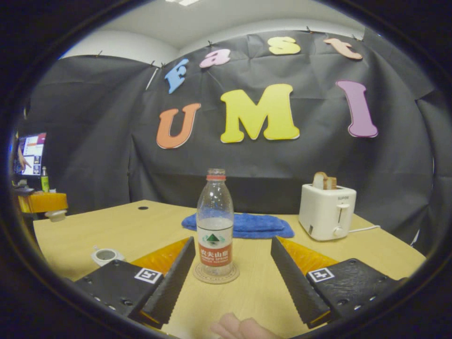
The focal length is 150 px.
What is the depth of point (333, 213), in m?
0.311
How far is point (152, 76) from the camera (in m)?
1.072
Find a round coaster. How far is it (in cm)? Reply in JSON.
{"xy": [202, 276], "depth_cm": 21.7}
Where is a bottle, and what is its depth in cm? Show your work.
Pixel: (214, 215)
Endpoints: (196, 221), (233, 223)
Size in the image = √((233 − 196)² + (223 − 221)²) = 37 px
Actual size ≈ 5.6 cm
Distance = focal length × actual size ÷ size in the image = 150 × 5.6 ÷ 37 = 22.7 cm
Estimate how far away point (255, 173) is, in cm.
61.9
